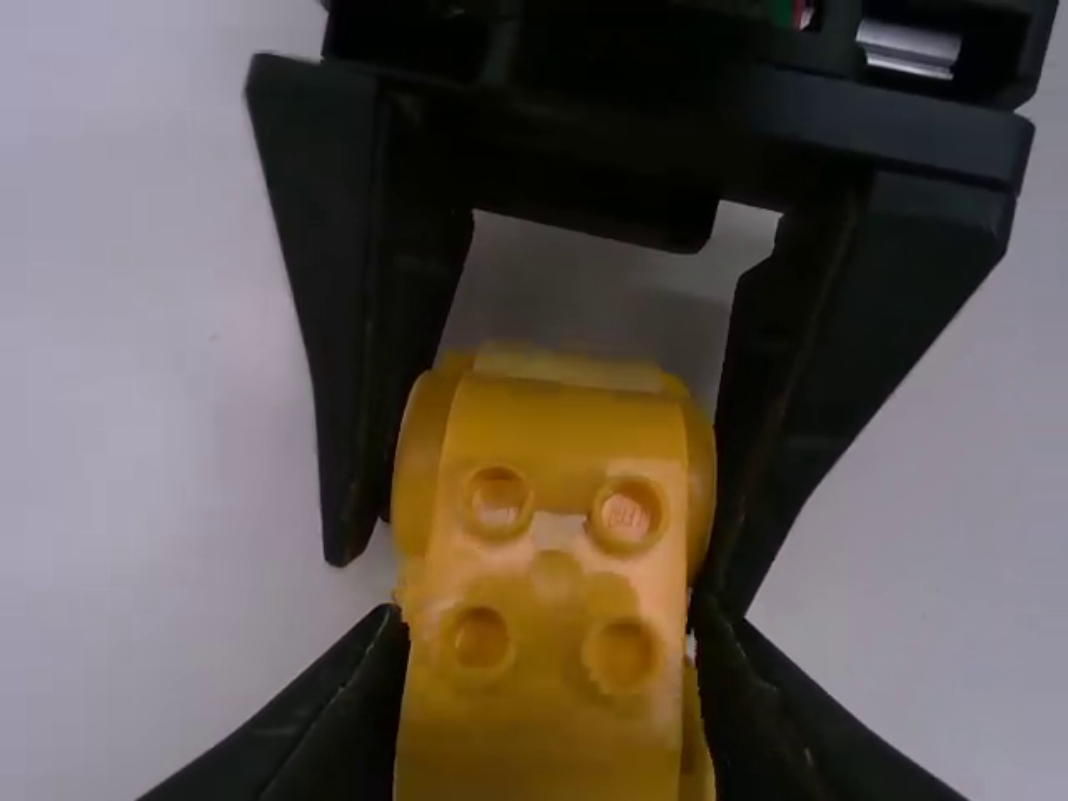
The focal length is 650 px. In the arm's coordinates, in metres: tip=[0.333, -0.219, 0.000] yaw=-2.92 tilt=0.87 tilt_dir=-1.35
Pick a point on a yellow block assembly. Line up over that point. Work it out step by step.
Yellow block assembly: at (554, 479)
Going straight down, the gripper lands at: (551, 643)
Error right in the image ≈ 0.000 m
Error up in the image ≈ 0.020 m
Image right, in the arm's axes = (cos(yaw), sin(yaw)) = (cos(-2.92), sin(-2.92)) = (-0.976, -0.220)
Image up, in the arm's axes = (-sin(yaw), cos(yaw)) = (0.220, -0.976)
Move = error right × image right + error up × image up = 0.000 × (-0.976, -0.220) + 0.020 × (0.220, -0.976) = (0.004, -0.020) m
New position = tip + move = (0.333, -0.219) + (0.004, -0.020) = (0.337, -0.239) m
Length of the move = √(0.004² + (-0.020)²) = 0.02040 m
Already lined up (within 0.02 m)? 0.02040 ≥ 0.02, so no
